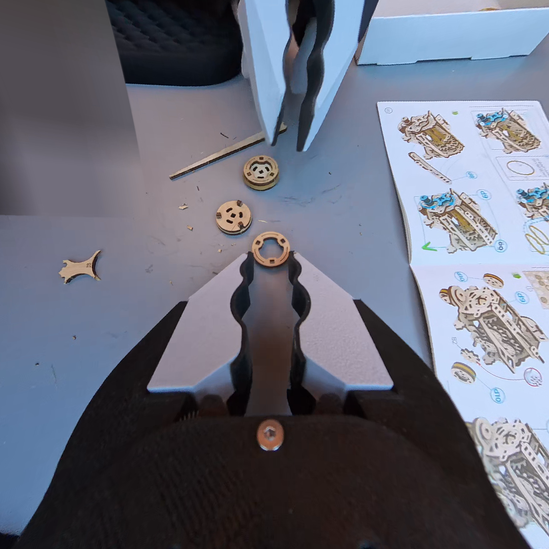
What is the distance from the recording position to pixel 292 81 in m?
0.17

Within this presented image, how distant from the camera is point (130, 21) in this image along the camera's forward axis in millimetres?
212

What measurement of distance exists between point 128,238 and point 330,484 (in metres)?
0.18

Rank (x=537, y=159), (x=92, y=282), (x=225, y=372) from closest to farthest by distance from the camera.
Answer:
(x=225, y=372) < (x=92, y=282) < (x=537, y=159)

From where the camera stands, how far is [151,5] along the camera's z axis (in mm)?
219

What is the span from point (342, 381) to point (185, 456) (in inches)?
1.64

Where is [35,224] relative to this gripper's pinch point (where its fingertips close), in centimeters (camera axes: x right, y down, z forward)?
(-17.2, -2.4, 1.5)

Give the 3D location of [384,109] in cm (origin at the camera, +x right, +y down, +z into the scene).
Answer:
(9.6, -14.4, 20.1)

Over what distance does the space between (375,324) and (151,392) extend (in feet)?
0.24

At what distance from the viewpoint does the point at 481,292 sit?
0.484ft

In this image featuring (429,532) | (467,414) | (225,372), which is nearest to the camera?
(429,532)

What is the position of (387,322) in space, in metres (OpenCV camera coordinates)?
(0.071, 0.030, 0.146)

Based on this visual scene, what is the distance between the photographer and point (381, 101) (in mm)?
205

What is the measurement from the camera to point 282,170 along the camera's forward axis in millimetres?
183

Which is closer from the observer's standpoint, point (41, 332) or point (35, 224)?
point (41, 332)

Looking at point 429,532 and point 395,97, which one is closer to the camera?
point 429,532

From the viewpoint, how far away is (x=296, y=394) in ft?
0.44

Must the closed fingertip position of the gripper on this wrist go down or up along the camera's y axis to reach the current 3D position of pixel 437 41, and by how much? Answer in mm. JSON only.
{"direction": "up", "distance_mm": 194}

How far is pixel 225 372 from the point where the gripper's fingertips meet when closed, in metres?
0.10

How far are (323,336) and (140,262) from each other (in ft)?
0.46

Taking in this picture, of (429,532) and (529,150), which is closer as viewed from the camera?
(429,532)

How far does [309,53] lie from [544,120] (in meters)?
0.21

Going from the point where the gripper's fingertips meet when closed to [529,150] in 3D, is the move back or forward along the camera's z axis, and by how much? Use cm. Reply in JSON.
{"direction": "forward", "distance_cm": 3.2}

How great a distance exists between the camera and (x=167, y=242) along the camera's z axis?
164 mm

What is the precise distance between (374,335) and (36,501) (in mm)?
187

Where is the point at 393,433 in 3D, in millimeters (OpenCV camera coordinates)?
(26, 35, 50)

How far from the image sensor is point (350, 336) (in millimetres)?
79
